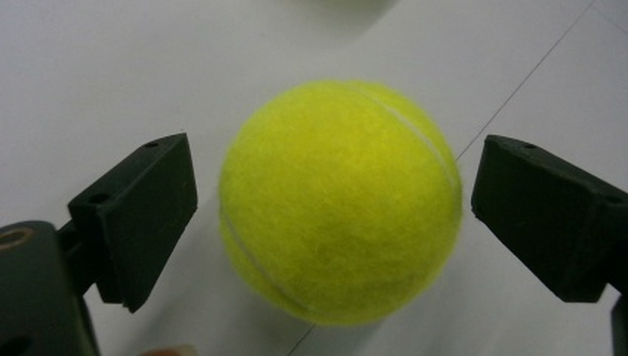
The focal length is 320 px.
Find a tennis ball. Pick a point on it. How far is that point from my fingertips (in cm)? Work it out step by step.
Where the fingertips would meet: at (328, 164), depth ≈ 10.8 cm
Tennis ball: at (341, 196), depth ≈ 7.1 cm
Forward = object depth - fingertip depth = 7.1 - 10.8 = -3.7 cm
Right of the fingertips ≈ 0.1 cm
Down from the fingertips ≈ 0.9 cm
Total distance = √(forward² + right² + down²) = √((-3.7)² + 0.1² + 0.9²) = 3.8 cm
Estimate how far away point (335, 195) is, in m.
0.071
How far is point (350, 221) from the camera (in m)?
0.071
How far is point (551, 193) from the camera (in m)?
0.068
